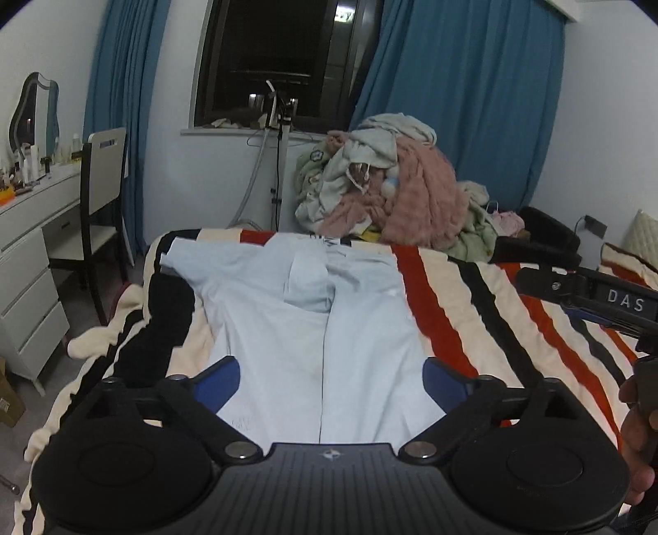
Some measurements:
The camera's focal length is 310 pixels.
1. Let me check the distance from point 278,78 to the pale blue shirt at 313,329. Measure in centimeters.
about 179.2 cm
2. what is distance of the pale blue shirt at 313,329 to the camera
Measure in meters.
about 0.525 m
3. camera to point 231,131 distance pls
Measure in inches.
about 64.7 in
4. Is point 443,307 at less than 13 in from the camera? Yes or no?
no
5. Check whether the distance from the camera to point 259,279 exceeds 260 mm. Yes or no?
yes
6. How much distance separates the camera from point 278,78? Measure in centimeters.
about 160.4 cm
